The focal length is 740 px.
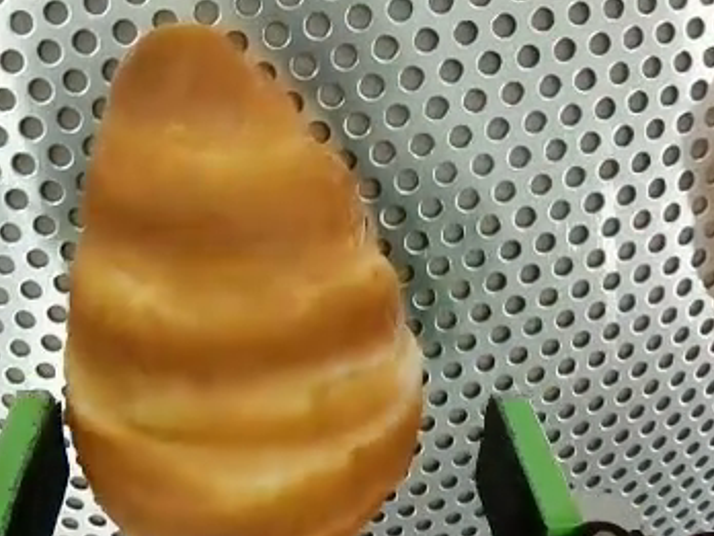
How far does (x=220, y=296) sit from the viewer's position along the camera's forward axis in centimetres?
11.5

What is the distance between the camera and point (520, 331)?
17.3 cm

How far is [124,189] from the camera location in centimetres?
11.4

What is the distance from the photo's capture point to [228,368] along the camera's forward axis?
0.380ft

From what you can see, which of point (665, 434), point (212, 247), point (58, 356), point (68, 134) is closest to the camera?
point (212, 247)

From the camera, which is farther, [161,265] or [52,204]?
[52,204]

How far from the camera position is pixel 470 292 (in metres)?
0.166

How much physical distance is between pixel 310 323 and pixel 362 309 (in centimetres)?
1.0

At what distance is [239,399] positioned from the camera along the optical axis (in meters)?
0.117

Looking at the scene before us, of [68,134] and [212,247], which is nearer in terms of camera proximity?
[212,247]

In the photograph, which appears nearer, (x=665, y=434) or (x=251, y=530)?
(x=251, y=530)

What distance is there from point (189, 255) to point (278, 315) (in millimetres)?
17

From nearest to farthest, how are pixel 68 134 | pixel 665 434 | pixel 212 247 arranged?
1. pixel 212 247
2. pixel 68 134
3. pixel 665 434

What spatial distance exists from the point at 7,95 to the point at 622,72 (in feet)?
0.424

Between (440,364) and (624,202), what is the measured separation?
57 millimetres

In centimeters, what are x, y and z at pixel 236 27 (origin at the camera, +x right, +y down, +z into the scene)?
(-2.2, -4.5, 13.4)

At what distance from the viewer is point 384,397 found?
0.130 metres

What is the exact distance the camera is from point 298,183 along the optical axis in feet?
0.389

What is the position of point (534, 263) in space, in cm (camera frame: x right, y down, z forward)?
(4.0, -0.1, 16.6)

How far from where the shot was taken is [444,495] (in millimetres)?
192

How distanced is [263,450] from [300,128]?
0.178ft

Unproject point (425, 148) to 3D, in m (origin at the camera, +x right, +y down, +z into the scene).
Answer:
(0.014, -0.024, 0.152)
